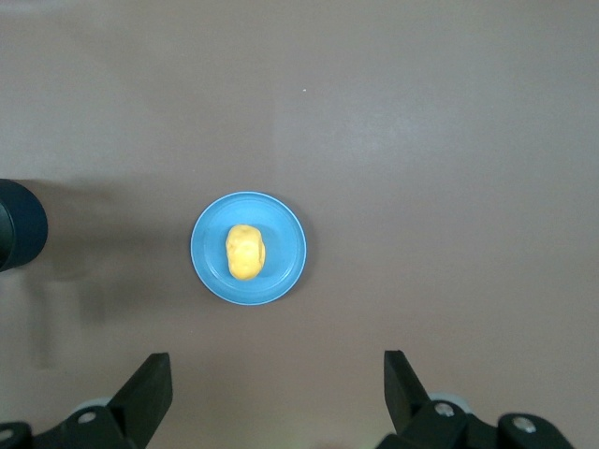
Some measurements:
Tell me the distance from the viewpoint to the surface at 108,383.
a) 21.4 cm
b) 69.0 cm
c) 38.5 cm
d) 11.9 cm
b
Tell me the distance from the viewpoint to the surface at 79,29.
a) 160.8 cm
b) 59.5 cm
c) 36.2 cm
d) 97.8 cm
b
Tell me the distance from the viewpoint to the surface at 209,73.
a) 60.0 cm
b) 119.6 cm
a
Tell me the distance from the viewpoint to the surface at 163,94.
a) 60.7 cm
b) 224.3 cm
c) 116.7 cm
a
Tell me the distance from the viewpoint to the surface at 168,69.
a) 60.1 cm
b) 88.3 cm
a
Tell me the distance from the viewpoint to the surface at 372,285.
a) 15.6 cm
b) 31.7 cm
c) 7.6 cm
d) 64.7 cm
d
